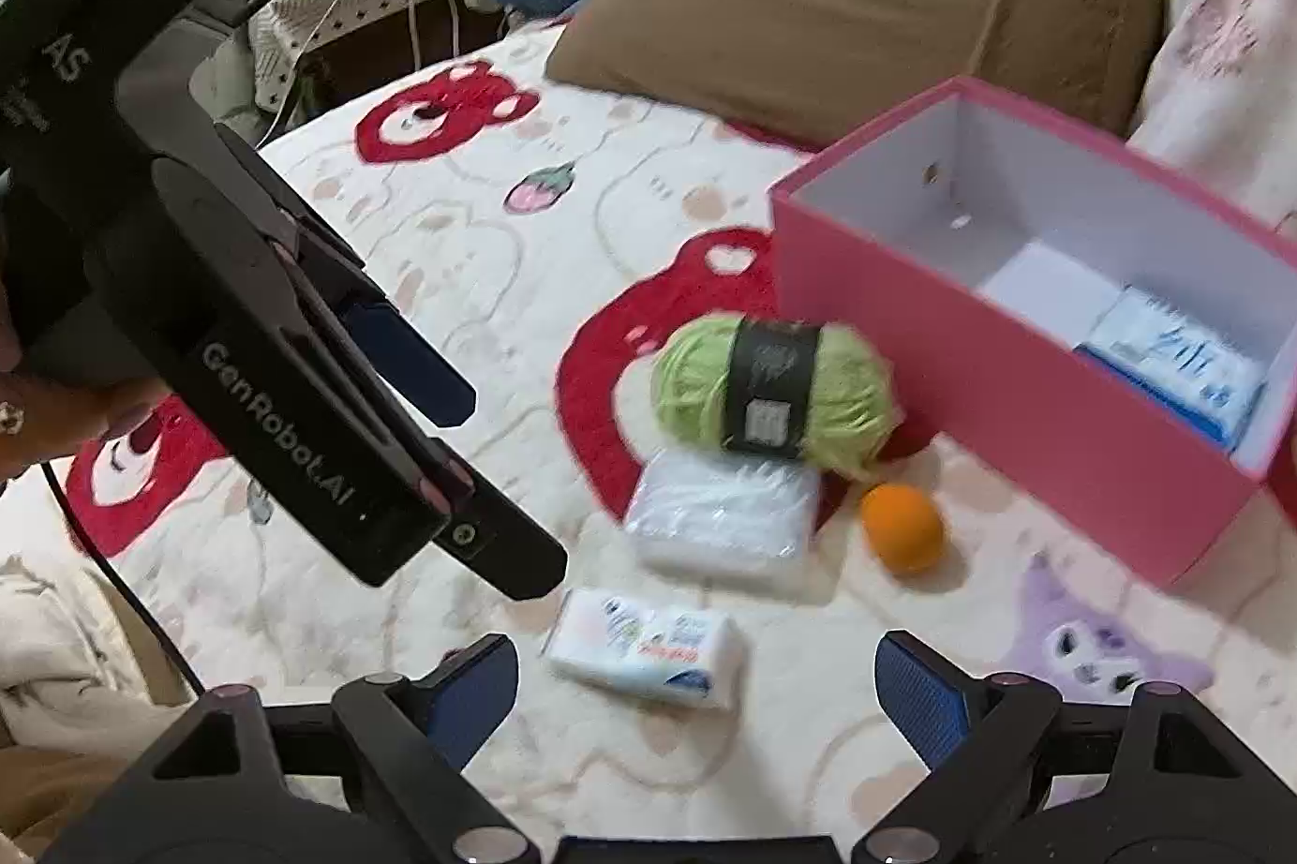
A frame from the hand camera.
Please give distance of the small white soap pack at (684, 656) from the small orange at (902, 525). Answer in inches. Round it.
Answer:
Approximately 5in.
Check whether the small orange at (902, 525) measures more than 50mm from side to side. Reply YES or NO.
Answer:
NO.
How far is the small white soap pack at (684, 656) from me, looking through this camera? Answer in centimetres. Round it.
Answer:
Approximately 30cm.
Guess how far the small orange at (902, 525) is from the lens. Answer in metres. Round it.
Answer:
Approximately 0.32m.
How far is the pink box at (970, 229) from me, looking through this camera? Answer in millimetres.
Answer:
Approximately 473mm.
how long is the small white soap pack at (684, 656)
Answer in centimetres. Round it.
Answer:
Approximately 9cm.
